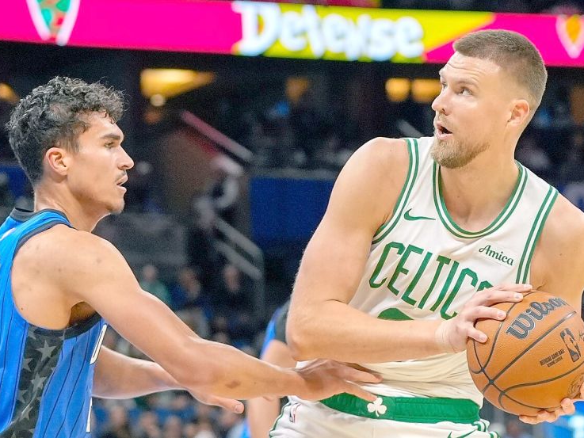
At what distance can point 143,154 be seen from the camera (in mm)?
18764

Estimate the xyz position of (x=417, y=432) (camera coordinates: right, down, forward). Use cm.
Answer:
(44, 74, 363)

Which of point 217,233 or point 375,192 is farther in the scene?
point 217,233

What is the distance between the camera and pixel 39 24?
13.9 meters

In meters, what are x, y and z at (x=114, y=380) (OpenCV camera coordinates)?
(-0.69, 0.63, 4.03)

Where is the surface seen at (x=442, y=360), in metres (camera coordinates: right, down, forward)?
(0.53, 0.50, 3.66)

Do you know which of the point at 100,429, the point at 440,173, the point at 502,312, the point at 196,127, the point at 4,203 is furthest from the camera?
the point at 196,127

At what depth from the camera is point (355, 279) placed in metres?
3.51

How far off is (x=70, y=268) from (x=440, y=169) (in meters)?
1.36

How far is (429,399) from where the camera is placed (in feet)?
12.1

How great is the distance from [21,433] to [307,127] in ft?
51.6

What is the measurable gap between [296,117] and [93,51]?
403cm

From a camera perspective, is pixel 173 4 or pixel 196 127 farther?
pixel 196 127

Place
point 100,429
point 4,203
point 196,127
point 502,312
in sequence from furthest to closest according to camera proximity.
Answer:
point 196,127 > point 4,203 > point 100,429 > point 502,312

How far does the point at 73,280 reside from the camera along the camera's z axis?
10.8 feet

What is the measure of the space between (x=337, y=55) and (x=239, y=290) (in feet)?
12.4

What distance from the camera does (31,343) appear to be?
328cm

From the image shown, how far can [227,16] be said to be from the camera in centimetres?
1511

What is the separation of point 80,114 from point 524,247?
161 centimetres

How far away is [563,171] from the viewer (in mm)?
18438

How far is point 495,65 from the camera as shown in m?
3.59

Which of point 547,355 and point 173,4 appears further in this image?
point 173,4

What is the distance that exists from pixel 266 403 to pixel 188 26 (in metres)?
11.1
